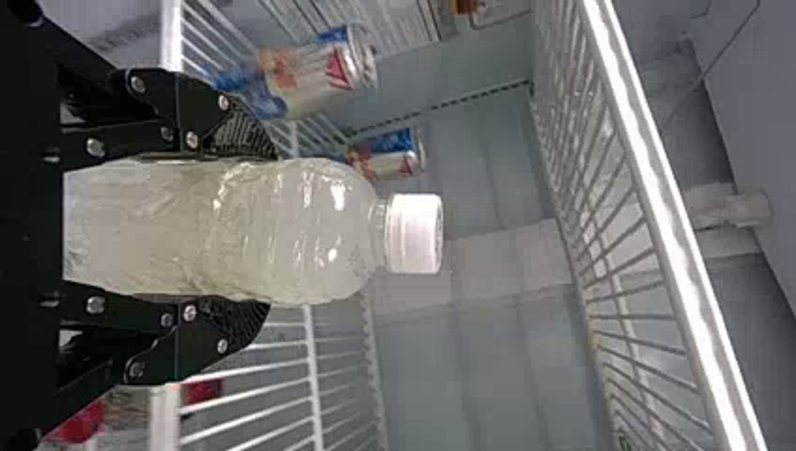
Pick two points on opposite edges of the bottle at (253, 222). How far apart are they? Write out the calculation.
Real span ≈ 4.9 cm
Edge pixels: (253, 162), (253, 297)
Span in pixels = 297 − 162 = 135 px
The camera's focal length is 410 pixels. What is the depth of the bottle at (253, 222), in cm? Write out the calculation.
Depth = focal length × real span / span in pixels = 410 × 4.9 / 135 = 14.9 cm
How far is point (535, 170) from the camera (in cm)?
54.9
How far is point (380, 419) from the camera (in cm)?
52.5
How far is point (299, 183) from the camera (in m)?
0.14
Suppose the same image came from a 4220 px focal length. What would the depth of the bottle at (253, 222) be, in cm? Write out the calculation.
Depth = focal length × real span / span in pixels = 4220 × 4.9 / 135 = 153.2 cm
